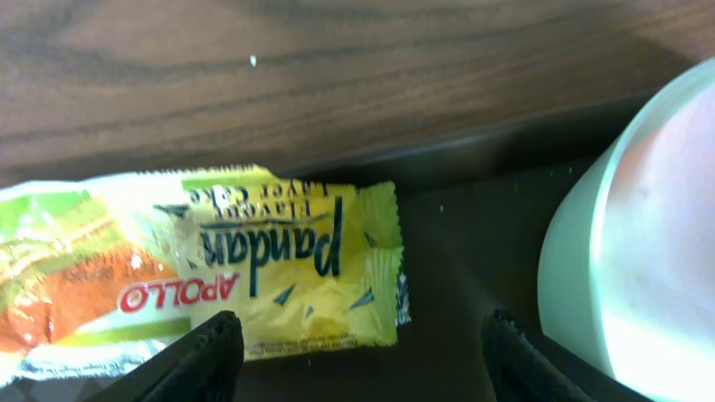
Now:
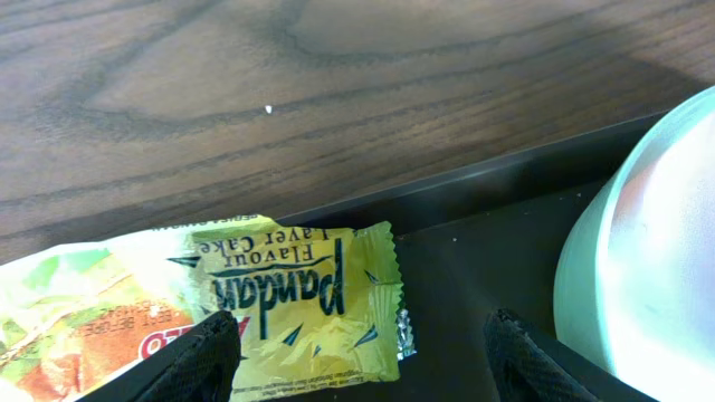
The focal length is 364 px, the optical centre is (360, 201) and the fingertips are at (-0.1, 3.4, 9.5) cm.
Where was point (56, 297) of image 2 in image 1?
[26, 241]
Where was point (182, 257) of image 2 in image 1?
[169, 205]
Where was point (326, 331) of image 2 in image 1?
[320, 292]
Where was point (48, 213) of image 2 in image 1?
[3, 157]
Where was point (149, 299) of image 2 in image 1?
[130, 249]
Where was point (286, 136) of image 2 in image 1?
[271, 91]
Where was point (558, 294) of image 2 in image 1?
[543, 268]
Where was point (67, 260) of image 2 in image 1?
[39, 201]
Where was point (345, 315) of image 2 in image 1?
[340, 278]
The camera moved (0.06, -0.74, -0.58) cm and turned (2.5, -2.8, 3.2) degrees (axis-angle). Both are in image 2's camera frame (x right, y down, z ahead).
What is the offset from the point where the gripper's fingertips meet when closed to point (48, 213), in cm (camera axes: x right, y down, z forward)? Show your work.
Match in image 1: (3, 157)
Lens distortion: small
With the camera's turn undone = (3, 157) rotated by (-2.5, 2.8, -3.2) degrees = (36, 193)
Shift in y = 193 - 213 = -20 px
Pixels from centre = 193 - 201 = -8 px
Depth = (focal length * move down - pixels from centre * move ahead) / shift = (364 * (-0.74) - (-8) * (-0.58)) / (-20) = (-269.36 - 4.64) / (-20) = -274 / (-20) = 13.7 cm
Right of the camera ≈ -11.9 cm
Down from the camera ≈ 0.5 cm
From the fingertips = (right, down, depth) - fingertips = (-11.9, 0.5, 13.7) - (-0.1, 3.4, 9.5) = (-11.8, -2.9, 4.2) cm
Would the fingertips close on that exact spot? no
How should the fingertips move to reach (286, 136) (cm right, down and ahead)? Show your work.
Match in image 1: (271, 91)
Lens distortion: small
With the camera's turn undone = (271, 91) rotated by (-2.5, 2.8, -3.2) degrees = (285, 114)
Shift in y = 114 - 136 = -22 px
Pixels from centre = 114 - 201 = -87 px
Depth = (focal length * move down - pixels from centre * move ahead) / shift = (364 * (-0.74) - (-87) * (-0.58)) / (-22) = (-269.36 - 50.46) / (-22) = -319.82 / (-22) = 14.5 cm
Right of the camera = (x - centre x) * depth / focal length = (286 - 360) * 14.5 / 364 = -2.9 cm
Down from the camera = (y - centre y) * depth / focal length = (136 - 201) * 14.5 / 364 = -2.6 cm
From the fingertips = (right, down, depth) - fingertips = (-2.9, -2.6, 14.5) - (-0.1, 3.4, 9.5) = (-2.8, -6.0, 5.0) cm
Would the fingertips close on that exact spot? no
